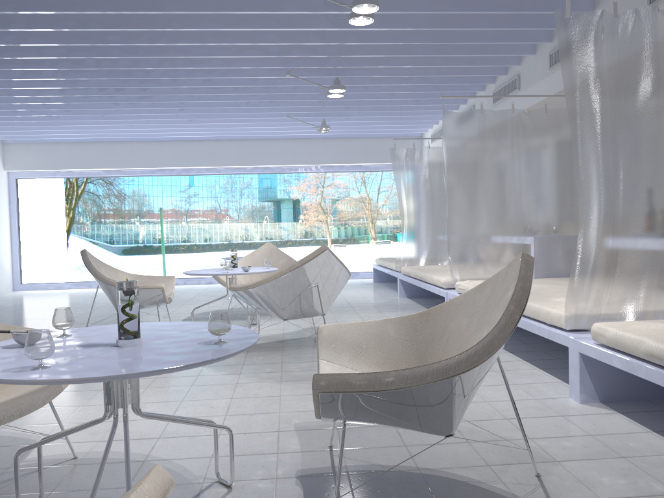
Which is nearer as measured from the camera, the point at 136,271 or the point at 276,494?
the point at 276,494

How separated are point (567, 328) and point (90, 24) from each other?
4013mm

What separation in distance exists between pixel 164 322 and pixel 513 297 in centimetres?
121

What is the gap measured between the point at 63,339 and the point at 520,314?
139 centimetres

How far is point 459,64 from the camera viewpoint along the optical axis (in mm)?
5710

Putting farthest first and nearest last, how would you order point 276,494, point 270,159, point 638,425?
1. point 270,159
2. point 638,425
3. point 276,494

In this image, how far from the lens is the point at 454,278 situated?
491 centimetres

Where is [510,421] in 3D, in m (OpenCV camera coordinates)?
(0.78, 0.75, 2.50)

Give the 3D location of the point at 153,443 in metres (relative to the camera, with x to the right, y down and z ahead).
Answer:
(-0.73, 0.80, 2.35)

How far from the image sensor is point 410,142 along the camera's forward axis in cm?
996

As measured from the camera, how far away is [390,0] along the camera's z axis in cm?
424

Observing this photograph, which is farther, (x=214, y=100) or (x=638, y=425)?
(x=214, y=100)

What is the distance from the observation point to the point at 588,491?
1823 mm

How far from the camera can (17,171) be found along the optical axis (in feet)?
31.5

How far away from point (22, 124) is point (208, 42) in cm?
465

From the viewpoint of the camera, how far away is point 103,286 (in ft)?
15.3

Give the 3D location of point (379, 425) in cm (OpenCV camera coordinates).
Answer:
(14, 52, 169)

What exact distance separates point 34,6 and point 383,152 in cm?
659

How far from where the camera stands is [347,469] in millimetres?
2046

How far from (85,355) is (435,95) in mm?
6297

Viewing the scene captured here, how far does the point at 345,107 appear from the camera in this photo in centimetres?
773

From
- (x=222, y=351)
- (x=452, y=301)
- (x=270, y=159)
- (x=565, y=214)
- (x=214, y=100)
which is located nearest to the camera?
(x=222, y=351)

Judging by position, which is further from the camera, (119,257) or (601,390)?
(119,257)
